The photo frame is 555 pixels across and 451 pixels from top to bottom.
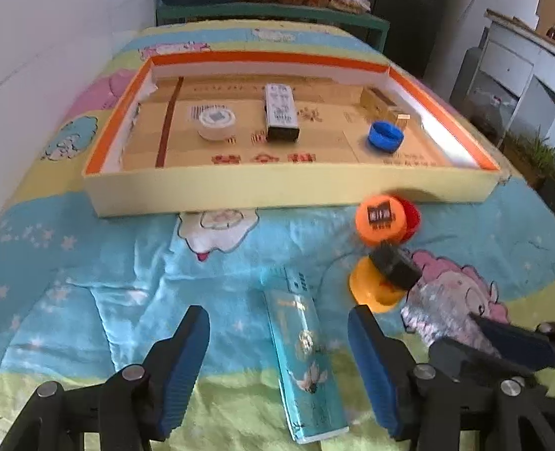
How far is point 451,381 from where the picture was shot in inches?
2.63

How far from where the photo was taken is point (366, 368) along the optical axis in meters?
0.092

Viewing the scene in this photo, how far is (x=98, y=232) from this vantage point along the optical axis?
0.160m

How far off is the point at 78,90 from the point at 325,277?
1.202 feet

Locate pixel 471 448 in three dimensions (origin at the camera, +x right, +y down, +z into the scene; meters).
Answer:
(0.092, 0.105, 0.095)

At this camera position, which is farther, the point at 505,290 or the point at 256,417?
the point at 505,290

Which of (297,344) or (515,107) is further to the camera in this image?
(515,107)

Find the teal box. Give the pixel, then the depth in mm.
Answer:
[308,355], 118 mm

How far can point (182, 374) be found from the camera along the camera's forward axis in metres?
0.081

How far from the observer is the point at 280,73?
336mm

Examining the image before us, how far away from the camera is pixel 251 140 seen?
0.232 meters

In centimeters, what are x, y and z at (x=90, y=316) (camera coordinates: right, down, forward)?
(-9.1, 4.4, 12.5)

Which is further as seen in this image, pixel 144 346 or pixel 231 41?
pixel 231 41

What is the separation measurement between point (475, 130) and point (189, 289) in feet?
1.286

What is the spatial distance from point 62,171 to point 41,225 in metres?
0.058

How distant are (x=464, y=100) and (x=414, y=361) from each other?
168.5 centimetres

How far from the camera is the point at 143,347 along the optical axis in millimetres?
120

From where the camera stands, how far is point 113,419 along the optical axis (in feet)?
0.177
